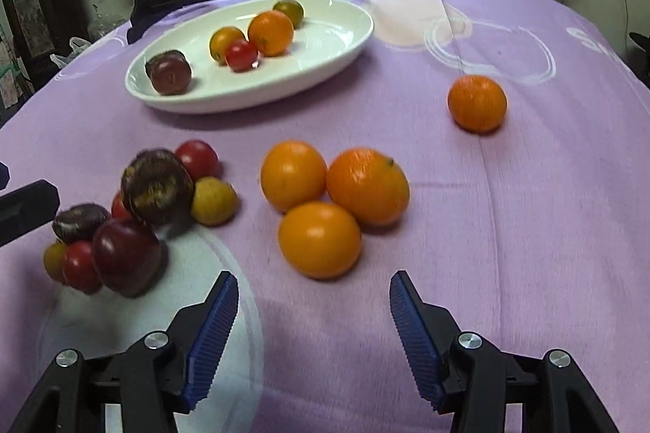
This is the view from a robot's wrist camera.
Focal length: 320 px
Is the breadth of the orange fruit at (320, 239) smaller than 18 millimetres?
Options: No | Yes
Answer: No
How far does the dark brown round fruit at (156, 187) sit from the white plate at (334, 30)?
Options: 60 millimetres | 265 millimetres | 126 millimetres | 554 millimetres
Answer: 265 millimetres
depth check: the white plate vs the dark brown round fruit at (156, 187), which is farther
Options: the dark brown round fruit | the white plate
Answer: the white plate
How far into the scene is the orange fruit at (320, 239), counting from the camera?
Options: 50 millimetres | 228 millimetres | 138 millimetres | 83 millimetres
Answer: 138 millimetres
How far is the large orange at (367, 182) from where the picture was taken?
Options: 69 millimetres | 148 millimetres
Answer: 148 millimetres
